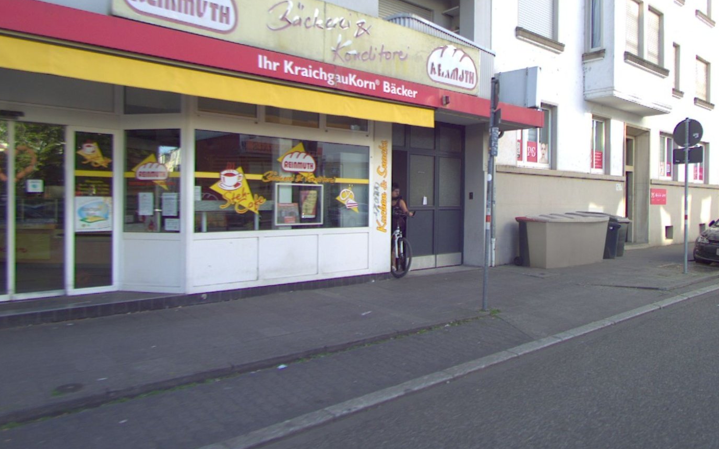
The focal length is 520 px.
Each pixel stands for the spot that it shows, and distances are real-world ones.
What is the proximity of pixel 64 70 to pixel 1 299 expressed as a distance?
307cm

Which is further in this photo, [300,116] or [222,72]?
[300,116]

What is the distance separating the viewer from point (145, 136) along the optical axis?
10739 mm

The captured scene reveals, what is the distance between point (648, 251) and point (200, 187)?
12.2m

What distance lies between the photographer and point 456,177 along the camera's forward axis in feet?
37.3

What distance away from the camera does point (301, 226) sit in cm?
989

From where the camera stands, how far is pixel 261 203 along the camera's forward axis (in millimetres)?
7852

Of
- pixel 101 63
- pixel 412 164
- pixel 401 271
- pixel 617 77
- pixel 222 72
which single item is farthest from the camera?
pixel 617 77

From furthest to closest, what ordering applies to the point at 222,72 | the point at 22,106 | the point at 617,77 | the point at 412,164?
the point at 617,77, the point at 412,164, the point at 22,106, the point at 222,72

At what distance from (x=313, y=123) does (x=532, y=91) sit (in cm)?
480

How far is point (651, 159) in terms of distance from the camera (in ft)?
53.4

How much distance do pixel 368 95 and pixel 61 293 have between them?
15.7 ft

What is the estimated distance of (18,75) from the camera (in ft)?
21.2

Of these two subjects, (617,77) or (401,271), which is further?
(617,77)

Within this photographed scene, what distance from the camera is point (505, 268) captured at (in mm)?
10418

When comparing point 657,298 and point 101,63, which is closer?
point 101,63

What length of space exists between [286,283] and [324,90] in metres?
2.89

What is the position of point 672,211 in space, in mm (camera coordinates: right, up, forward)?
(10776, 432, 17448)

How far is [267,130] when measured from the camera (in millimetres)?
7712

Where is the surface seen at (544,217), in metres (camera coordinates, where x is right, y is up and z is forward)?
(3.96, 0.14, 10.92)

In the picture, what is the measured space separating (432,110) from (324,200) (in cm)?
278

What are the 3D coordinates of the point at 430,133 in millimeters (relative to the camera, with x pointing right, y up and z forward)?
(1465, 1810, 10606)

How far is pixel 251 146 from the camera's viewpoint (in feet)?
36.9
